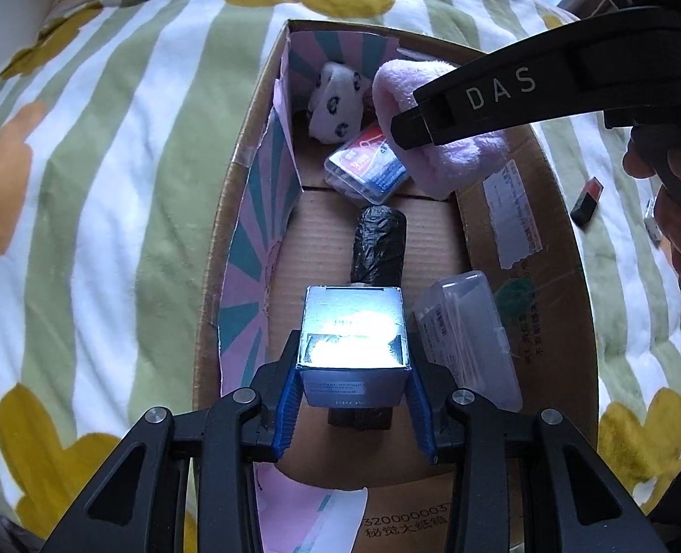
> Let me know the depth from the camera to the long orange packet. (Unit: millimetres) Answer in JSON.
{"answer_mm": null}
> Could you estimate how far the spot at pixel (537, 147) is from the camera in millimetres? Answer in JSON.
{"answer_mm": 146}
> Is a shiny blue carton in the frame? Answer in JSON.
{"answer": true}
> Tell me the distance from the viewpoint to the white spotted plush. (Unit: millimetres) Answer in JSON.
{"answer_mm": 203}
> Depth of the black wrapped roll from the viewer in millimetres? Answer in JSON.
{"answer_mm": 191}
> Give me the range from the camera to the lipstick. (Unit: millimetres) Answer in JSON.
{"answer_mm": 253}
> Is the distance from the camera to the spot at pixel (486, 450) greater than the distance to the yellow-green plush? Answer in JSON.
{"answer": null}
